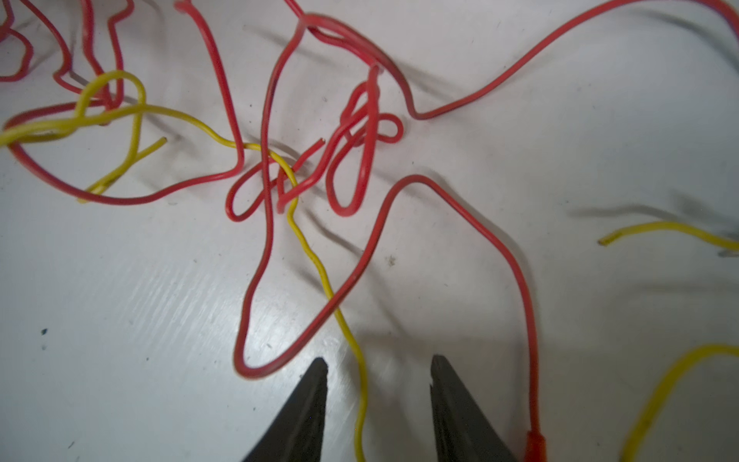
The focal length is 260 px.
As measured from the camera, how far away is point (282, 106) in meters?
0.132

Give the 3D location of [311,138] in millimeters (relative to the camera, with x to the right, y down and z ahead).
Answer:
(-33, -39, 127)

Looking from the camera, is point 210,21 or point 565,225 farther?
point 210,21

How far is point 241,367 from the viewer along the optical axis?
114 millimetres

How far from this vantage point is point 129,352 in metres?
0.122

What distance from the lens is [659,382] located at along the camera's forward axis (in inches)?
3.71

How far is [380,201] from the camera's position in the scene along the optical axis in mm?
118

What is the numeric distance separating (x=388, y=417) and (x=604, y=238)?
10.9 centimetres

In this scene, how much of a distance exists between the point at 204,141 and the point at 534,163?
0.160 meters

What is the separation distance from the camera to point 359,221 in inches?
4.63

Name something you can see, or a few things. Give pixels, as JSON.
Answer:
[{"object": "single yellow strand", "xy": [363, 384]}]

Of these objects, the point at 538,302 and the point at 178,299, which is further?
the point at 178,299

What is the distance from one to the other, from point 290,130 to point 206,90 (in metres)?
0.055

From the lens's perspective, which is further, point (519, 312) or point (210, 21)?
point (210, 21)

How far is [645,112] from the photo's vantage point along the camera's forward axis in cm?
10.9

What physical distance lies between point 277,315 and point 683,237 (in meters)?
0.167

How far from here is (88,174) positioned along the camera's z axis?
0.141 metres

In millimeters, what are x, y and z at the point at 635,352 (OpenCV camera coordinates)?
(96, 45, 96)
